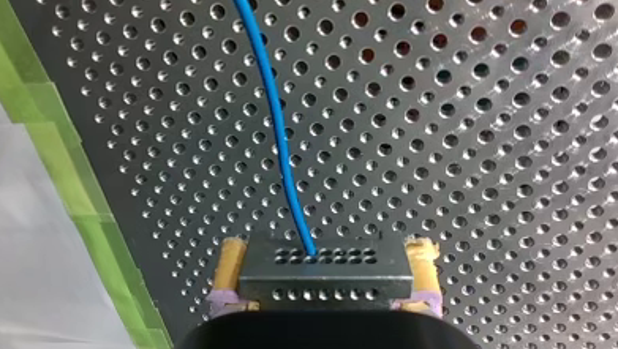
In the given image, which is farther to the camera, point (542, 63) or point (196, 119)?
point (196, 119)

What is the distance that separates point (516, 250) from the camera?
0.32 m

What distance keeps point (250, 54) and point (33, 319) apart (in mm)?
390

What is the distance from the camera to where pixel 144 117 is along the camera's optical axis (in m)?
0.33

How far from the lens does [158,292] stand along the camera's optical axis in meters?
0.41

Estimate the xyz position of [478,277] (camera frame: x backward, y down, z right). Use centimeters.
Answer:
(-33.7, 7.4, 12.1)

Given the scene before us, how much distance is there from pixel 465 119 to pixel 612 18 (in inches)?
3.44

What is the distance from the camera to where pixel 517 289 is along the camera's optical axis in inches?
13.07

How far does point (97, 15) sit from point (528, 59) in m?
0.25

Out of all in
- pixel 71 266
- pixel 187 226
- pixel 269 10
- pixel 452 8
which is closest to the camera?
pixel 452 8

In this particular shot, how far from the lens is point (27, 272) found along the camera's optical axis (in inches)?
17.79

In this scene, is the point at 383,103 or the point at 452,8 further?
the point at 383,103

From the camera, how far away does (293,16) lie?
0.27 m

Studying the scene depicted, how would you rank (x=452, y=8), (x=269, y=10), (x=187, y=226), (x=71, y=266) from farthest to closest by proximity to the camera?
(x=71, y=266), (x=187, y=226), (x=269, y=10), (x=452, y=8)

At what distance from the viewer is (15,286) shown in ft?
1.55

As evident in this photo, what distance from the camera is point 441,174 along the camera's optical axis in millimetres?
300

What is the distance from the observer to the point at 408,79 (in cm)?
28.1

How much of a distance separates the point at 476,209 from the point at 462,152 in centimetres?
4.4

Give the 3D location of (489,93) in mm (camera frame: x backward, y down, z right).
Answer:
(-269, -46, 102)

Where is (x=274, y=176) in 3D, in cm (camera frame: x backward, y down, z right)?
(-32.8, 0.1, -2.4)

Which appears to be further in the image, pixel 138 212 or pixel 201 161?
pixel 138 212

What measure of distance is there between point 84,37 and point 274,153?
139 millimetres

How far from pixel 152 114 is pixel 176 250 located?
0.383ft
